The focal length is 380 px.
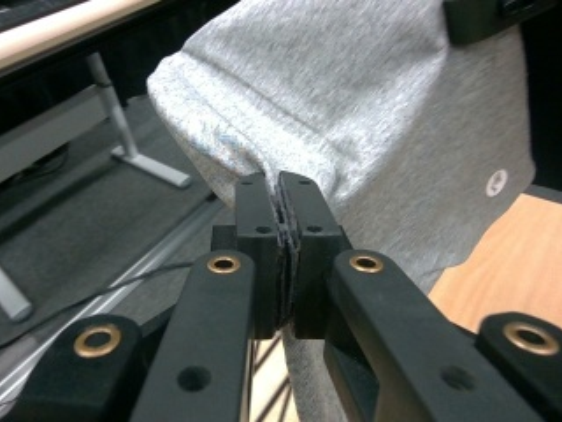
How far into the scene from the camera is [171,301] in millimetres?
1208

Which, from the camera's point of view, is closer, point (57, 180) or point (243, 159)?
point (243, 159)

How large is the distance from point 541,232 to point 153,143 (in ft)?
5.73

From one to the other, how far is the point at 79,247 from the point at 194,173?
1.869 ft

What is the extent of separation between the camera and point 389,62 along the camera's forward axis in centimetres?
17.8

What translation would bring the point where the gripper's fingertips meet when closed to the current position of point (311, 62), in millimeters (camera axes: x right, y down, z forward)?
(14, -71, 67)

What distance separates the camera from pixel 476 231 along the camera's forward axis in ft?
0.72

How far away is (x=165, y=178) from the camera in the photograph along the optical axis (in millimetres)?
1626

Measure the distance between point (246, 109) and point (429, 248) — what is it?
118 millimetres

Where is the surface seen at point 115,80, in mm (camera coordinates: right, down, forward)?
(-946, -746, 2086)

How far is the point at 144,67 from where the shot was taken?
2.21m

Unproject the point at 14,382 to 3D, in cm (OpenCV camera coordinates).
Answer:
(-76.9, 49.6, 102.6)

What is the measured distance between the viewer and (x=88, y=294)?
1241mm

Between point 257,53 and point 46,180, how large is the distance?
190.0 cm

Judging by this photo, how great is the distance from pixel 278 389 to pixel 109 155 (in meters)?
1.77

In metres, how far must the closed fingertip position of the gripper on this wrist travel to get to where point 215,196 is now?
1.49

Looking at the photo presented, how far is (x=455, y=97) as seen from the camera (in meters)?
0.18

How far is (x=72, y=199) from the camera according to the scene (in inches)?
63.25

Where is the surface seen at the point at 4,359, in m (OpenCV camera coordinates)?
(-0.845, 0.455, 1.083)

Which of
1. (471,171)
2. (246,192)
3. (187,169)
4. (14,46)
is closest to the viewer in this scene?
(246,192)

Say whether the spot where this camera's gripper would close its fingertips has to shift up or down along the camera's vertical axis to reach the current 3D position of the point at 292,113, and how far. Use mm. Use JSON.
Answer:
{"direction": "up", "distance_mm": 48}

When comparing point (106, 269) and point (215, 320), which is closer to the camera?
point (215, 320)

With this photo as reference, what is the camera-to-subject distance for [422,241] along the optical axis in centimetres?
20.2

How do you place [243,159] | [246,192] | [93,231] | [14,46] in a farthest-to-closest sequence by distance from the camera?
[93,231]
[14,46]
[243,159]
[246,192]

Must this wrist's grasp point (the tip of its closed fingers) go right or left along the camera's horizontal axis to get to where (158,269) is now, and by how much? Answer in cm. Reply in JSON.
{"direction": "left", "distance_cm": 42.9}

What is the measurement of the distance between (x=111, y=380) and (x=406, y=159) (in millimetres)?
160

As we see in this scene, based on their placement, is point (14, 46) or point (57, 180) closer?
point (14, 46)
